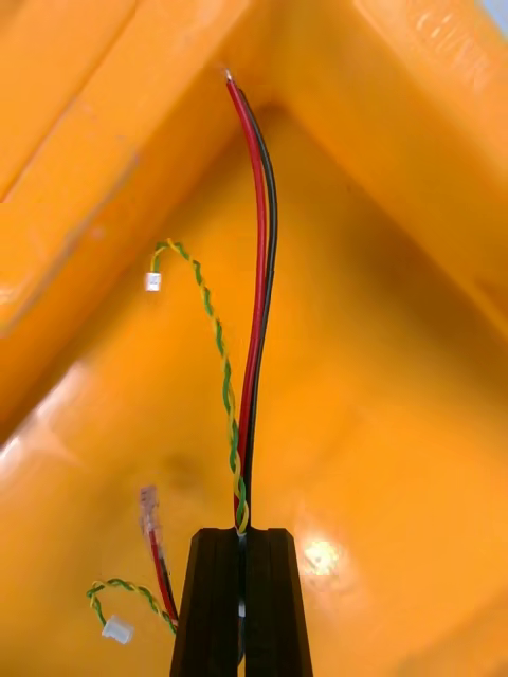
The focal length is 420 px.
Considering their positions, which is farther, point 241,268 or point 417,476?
point 417,476

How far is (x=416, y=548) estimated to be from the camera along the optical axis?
18.9 centimetres

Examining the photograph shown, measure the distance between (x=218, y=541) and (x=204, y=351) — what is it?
0.247 ft

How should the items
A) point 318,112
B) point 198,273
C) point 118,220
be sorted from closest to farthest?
point 118,220
point 318,112
point 198,273

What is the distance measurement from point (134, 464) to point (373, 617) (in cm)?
13.8

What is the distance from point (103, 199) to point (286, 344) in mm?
94

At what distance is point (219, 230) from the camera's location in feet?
0.49

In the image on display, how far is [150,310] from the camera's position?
156 millimetres

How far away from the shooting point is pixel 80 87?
3.06 inches

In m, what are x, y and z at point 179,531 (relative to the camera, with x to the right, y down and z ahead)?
(-0.029, 0.085, 0.182)

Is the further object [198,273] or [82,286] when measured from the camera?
[198,273]

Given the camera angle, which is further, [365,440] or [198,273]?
[365,440]

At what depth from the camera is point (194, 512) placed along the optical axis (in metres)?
0.18

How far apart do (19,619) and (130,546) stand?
0.223 ft

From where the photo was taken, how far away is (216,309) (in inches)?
6.19

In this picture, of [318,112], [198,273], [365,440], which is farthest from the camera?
[365,440]

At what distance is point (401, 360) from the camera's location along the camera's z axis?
0.17 meters

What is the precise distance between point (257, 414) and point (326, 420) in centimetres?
2.8

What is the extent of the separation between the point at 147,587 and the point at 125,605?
15 mm

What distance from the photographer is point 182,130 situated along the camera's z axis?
3.74 inches

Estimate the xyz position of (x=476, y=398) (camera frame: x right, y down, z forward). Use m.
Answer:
(0.095, 0.025, 0.170)

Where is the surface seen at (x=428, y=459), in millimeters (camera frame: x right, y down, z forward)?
(78, 52, 177)

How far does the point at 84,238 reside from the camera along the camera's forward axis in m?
0.09
